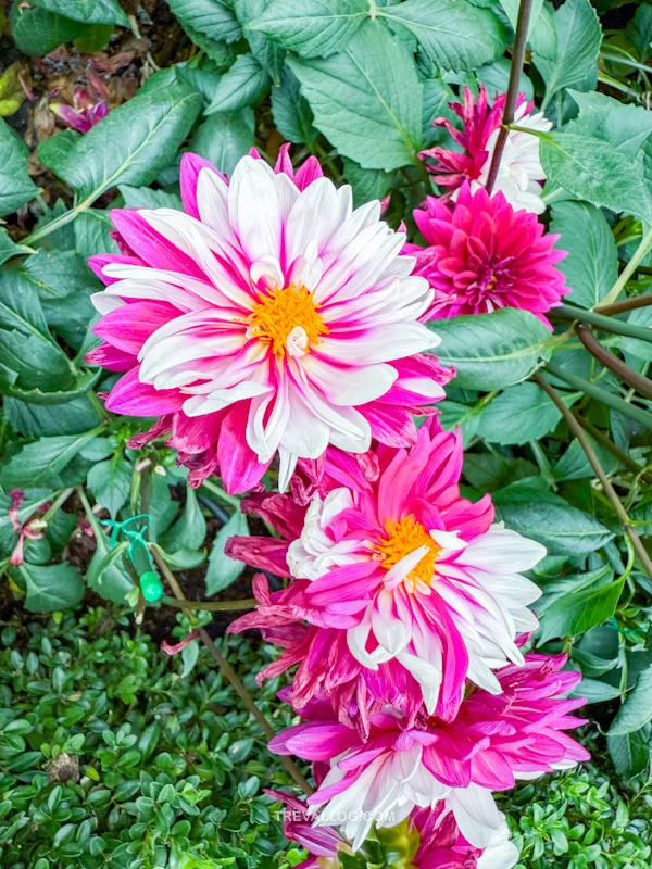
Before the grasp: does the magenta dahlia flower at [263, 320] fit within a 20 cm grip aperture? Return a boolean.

true

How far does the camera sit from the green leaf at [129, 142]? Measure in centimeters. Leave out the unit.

48.5

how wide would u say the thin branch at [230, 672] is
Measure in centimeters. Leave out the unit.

0.4

